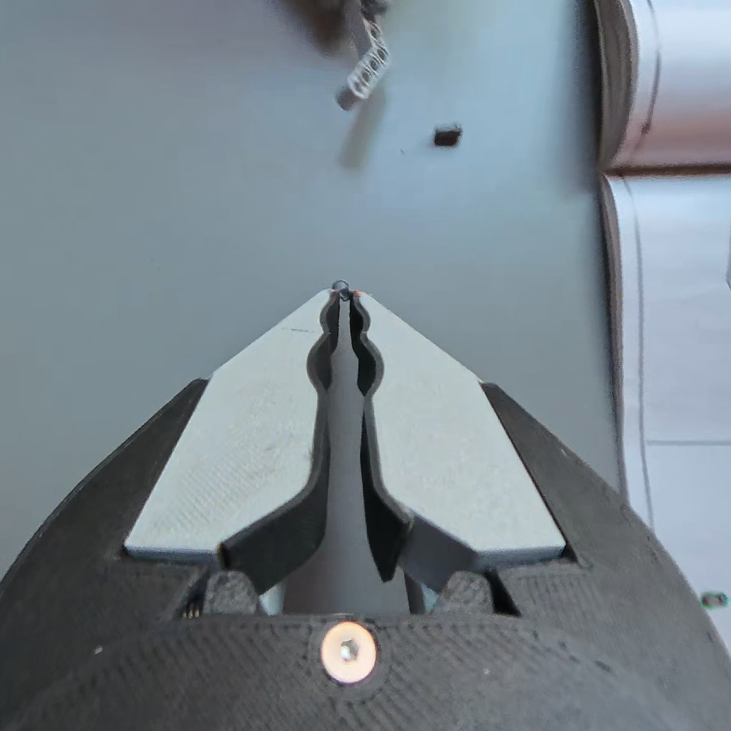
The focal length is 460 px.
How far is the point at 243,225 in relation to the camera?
0.545ft

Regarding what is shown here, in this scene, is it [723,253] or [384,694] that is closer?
[384,694]

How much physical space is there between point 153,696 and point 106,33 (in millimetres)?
223

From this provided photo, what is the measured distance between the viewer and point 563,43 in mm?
170

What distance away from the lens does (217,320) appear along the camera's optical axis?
0.538 feet

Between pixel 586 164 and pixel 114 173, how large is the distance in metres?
0.18

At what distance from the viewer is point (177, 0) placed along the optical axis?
0.559 ft

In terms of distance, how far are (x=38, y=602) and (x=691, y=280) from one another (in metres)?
0.19

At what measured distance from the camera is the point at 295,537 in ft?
0.23

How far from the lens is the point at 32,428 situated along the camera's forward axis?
161 mm

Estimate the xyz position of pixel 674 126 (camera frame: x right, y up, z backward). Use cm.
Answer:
(10.0, 7.9, -14.8)

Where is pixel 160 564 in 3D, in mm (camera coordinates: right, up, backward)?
(-28, -27, -63)

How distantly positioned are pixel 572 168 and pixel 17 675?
7.72 inches

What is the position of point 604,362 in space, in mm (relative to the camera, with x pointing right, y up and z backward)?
(83, 3, -164)

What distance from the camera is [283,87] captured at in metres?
0.17

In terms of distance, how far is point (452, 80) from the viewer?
169 mm

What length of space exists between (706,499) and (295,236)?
0.17m

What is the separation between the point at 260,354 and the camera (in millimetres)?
103

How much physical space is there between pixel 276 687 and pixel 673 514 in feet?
0.52
